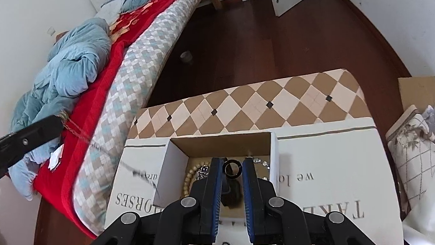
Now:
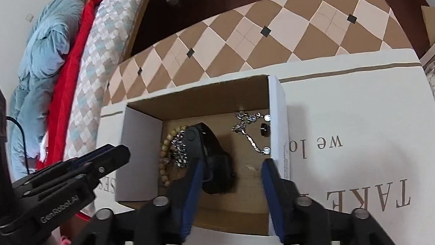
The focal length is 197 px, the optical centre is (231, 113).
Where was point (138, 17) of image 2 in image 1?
[161, 69]
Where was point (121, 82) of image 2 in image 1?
[150, 122]
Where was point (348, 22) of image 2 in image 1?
[326, 101]
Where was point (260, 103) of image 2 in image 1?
[263, 151]
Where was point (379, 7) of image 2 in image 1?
[350, 89]
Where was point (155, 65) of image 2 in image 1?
[184, 116]
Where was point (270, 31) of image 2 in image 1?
[272, 104]
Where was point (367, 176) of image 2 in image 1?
[330, 198]
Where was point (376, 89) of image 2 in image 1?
[339, 145]
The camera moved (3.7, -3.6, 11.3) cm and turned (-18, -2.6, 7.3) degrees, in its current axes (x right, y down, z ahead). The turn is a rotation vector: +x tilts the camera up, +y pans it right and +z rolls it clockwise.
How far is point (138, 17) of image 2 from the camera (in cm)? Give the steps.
In image 1: (161, 69)
Lens distortion: too large to triangulate
Estimated depth: about 58.5 cm
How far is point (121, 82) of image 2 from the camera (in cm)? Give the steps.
In image 1: (150, 122)
Lens distortion: too large to triangulate
Estimated depth: about 36.0 cm
